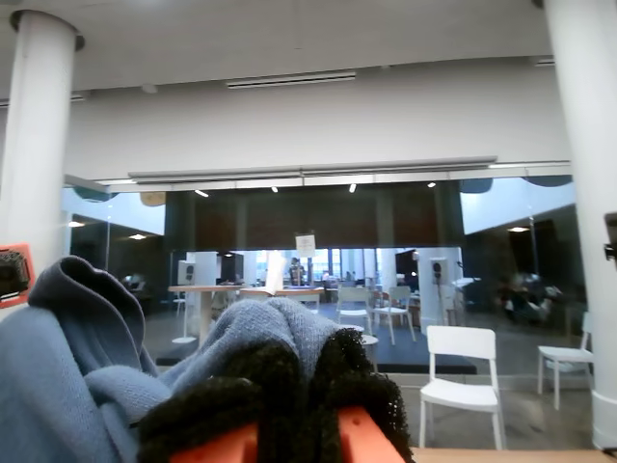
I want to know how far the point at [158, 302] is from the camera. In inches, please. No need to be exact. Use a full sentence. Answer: The distance from the camera to the point at [158, 302] is 130 inches.
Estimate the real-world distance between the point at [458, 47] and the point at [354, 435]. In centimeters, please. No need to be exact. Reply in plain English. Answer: Straight-line distance, the point at [458, 47] to the point at [354, 435]: 311 centimeters.
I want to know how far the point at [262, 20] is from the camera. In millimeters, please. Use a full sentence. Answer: The distance from the camera to the point at [262, 20] is 2208 millimeters.
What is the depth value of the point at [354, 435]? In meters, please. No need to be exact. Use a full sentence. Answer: Measured from the camera, the point at [354, 435] is 0.07 meters away.
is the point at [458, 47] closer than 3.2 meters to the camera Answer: Yes
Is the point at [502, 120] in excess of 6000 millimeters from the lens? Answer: No
